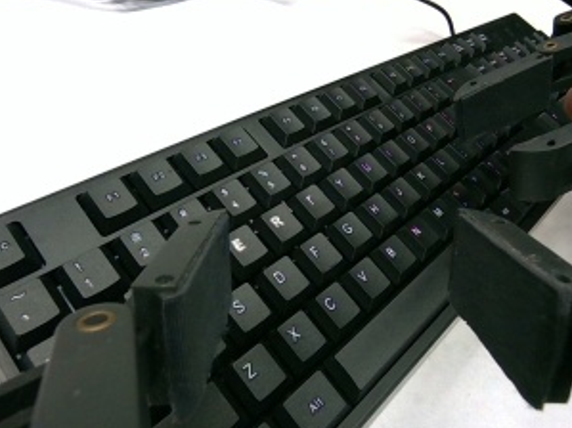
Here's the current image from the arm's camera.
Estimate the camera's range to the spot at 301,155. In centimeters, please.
18.6 cm

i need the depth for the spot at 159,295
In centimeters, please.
7.0 cm

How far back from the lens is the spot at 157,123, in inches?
8.1 in

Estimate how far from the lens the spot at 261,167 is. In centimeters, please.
17.6 cm

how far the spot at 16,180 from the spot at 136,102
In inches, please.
2.6 in

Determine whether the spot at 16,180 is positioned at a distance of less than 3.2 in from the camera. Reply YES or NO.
NO

